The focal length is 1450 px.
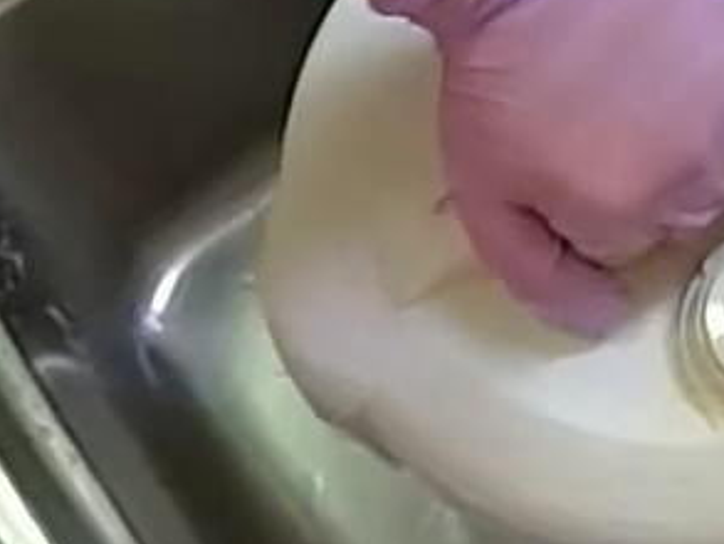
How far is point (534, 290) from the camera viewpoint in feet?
1.334

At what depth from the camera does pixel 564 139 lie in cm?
37.4

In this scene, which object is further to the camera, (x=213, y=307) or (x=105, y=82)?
(x=213, y=307)

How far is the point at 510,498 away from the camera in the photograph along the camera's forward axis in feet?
1.394

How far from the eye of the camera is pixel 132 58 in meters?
0.631

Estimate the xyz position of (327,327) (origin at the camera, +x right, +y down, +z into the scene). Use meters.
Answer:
(-0.009, 0.016, 0.443)

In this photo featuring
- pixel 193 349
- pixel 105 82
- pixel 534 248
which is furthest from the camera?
pixel 193 349

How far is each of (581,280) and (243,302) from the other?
0.344m

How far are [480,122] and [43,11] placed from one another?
0.897 ft

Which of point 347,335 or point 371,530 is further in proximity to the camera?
point 371,530

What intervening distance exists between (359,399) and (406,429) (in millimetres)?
18

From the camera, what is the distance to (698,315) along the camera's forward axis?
1.342 feet

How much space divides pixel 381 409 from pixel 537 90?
0.383 feet

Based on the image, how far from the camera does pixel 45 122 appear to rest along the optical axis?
24.34 inches

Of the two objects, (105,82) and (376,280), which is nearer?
(376,280)

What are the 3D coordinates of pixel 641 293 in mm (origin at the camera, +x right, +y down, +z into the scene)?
(80, 6, 413)

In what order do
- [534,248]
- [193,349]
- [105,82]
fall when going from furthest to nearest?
1. [193,349]
2. [105,82]
3. [534,248]

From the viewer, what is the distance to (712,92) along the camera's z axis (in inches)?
14.63

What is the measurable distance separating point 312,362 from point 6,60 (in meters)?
0.223

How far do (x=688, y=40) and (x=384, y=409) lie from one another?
0.475ft

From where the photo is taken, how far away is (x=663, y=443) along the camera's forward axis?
403 millimetres

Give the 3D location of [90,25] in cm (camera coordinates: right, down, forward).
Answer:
(-10.7, -10.0, 61.7)

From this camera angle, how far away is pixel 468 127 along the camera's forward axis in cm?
39.0
